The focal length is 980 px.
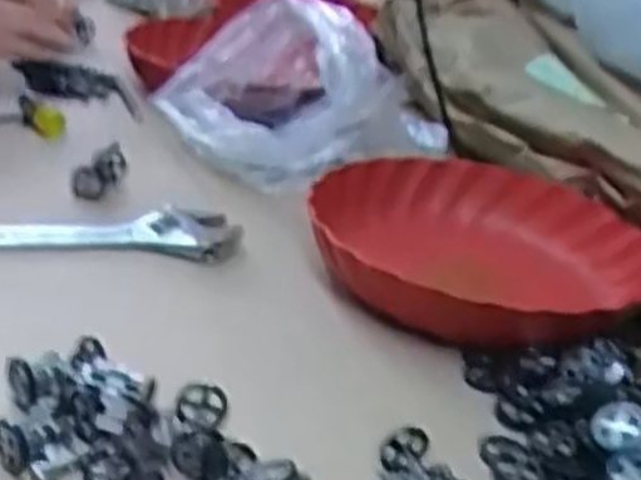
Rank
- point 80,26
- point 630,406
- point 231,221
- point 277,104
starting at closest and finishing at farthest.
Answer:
point 630,406 → point 231,221 → point 277,104 → point 80,26

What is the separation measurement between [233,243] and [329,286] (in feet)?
0.258

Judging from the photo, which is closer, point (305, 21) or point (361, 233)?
point (361, 233)

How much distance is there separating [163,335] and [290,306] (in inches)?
3.45

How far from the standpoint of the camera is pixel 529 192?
79.1 cm

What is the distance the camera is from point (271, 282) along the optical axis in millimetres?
663

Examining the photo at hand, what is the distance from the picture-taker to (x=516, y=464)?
1.722 feet

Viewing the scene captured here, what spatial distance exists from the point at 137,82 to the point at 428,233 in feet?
1.186

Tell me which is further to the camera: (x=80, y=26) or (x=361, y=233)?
(x=80, y=26)

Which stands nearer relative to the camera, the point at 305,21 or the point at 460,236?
the point at 460,236

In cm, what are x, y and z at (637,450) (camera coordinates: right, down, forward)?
(16.2, 10.8, 50.9)

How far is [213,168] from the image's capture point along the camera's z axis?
2.668ft

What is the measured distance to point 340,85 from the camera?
2.740 feet

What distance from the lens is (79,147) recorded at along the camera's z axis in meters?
0.879

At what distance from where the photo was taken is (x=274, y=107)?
910mm

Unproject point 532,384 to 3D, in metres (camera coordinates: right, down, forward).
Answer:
(0.124, 0.084, 0.578)

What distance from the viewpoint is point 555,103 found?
2.875 ft

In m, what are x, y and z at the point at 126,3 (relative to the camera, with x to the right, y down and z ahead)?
(-0.248, -0.302, 1.238)

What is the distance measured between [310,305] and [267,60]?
13.59 inches

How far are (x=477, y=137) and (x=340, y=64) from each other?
0.132 meters

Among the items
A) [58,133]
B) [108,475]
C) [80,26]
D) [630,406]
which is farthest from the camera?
[80,26]

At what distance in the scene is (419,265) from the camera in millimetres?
753

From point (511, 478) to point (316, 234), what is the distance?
214 mm
